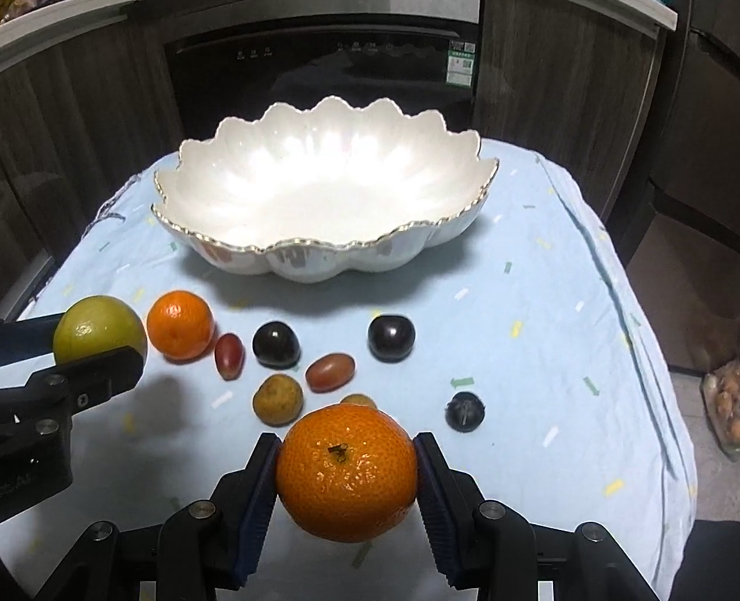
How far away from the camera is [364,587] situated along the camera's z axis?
123 mm

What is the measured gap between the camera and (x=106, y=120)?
464 millimetres

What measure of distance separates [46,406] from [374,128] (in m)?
0.386

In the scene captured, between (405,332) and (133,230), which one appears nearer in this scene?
(405,332)

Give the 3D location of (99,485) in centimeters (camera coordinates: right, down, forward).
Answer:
(-15.7, 10.3, 14.3)

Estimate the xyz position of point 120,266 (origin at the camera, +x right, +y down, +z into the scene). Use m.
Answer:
(-0.228, -0.039, 0.271)

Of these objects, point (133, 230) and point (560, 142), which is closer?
point (133, 230)

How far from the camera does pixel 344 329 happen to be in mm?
228

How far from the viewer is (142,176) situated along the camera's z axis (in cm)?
39.1

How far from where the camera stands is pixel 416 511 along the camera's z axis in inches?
5.85

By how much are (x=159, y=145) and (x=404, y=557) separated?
83.0cm

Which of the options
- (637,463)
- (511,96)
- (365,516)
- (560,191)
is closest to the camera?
(365,516)

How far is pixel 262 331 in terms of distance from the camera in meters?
0.200

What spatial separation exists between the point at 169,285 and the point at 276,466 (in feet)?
0.712

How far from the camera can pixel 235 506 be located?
6.8 cm

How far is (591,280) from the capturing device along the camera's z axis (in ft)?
0.861

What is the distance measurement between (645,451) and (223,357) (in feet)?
0.884

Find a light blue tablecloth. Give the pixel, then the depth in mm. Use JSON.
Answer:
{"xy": [545, 340], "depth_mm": 220}

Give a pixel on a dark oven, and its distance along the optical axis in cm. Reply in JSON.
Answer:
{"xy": [324, 72], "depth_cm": 54.6}
